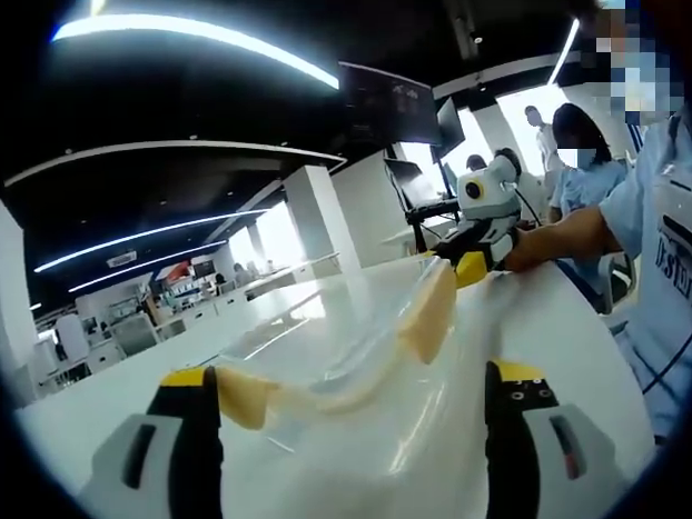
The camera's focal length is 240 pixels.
estimated depth of pixel (373, 446) - 0.11 m
true distance pixel (451, 420) to pixel (480, 86) - 4.86 m
pixel (373, 446) → pixel (502, 379) length - 0.10 m
farther target (pixel (502, 379), pixel (529, 335)) - pixel (529, 335)
deeper of pixel (334, 198) and pixel (451, 420) - pixel (334, 198)
pixel (480, 86) camera distance - 2.84 m
pixel (525, 303) camera range - 0.20 m
